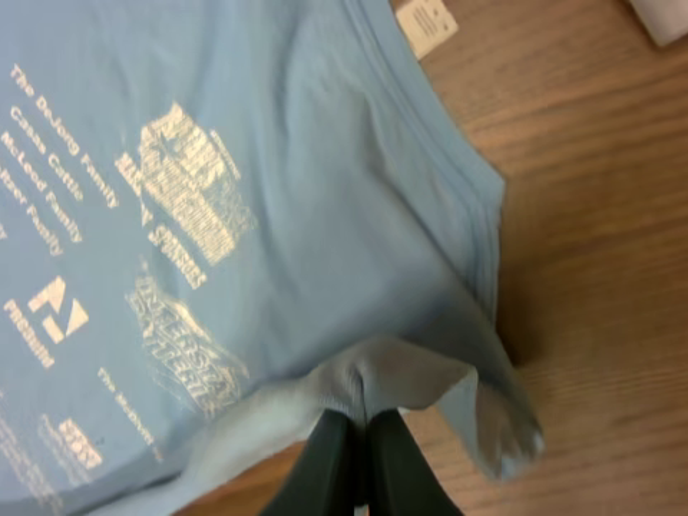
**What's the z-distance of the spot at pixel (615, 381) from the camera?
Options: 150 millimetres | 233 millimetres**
233 millimetres

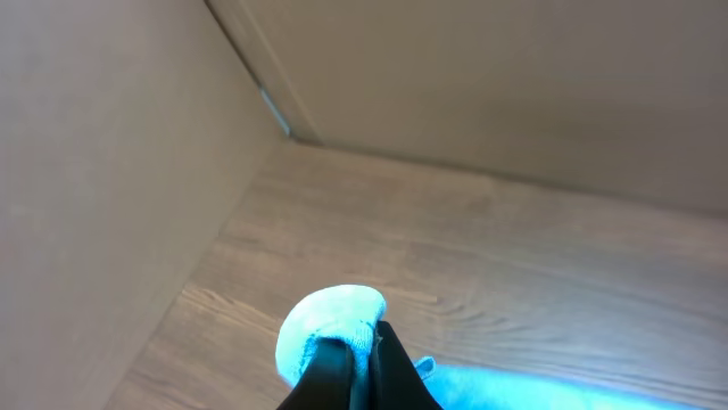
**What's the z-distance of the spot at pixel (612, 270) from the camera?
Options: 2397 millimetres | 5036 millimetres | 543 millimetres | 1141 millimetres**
543 millimetres

